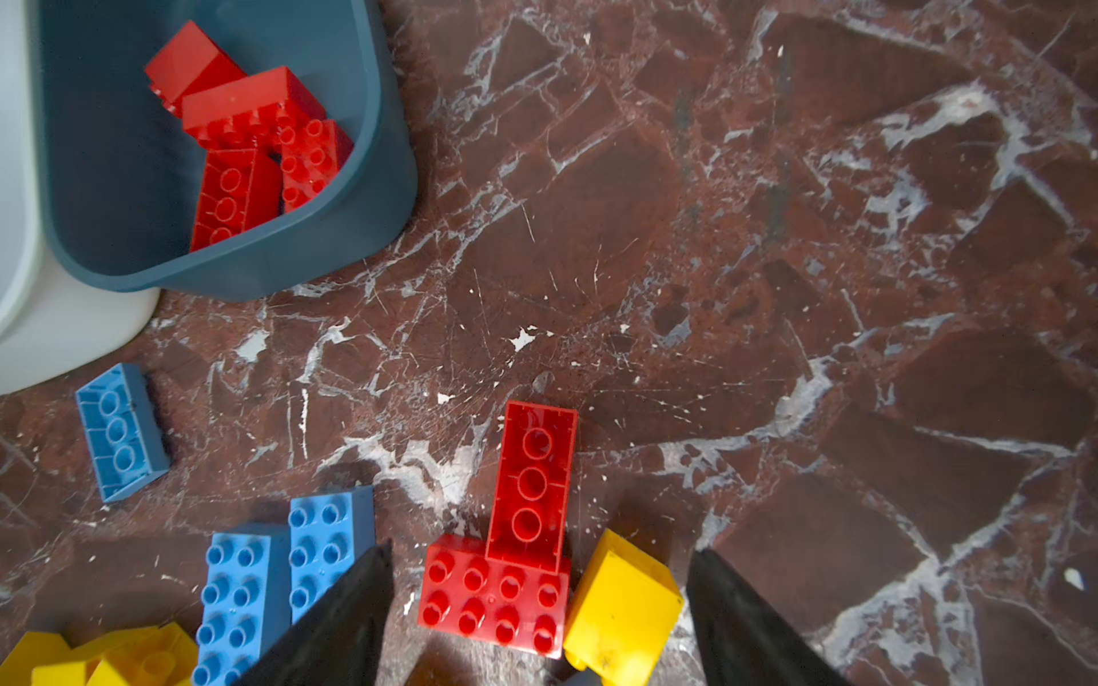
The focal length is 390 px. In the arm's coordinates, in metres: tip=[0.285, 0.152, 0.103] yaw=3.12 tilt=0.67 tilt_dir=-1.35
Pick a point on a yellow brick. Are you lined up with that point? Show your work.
Yellow brick: pixel (621, 612)
Spot straight below the gripper: (563, 503)
Offset right in the picture ≈ 0.023 m
Offset up in the picture ≈ -0.035 m
Picture right, in the arm's axes = (cos(yaw), sin(yaw)) = (cos(3.12), sin(3.12)) = (-1.000, 0.022)
Picture up, in the arm's axes = (-sin(yaw), cos(yaw)) = (-0.022, -1.000)
Move = offset right * picture right + offset up * picture up = 0.023 * (-1.000, 0.022) + (-0.035) * (-0.022, -1.000) = (-0.022, 0.036) m
New position = tip + move = (0.285, 0.152) + (-0.022, 0.036) = (0.263, 0.188) m
Length of the move = sqrt((-0.022)^2 + 0.036^2) = 0.042 m
Lined up (within 0.02 m)? 0.042 >= 0.02, so no
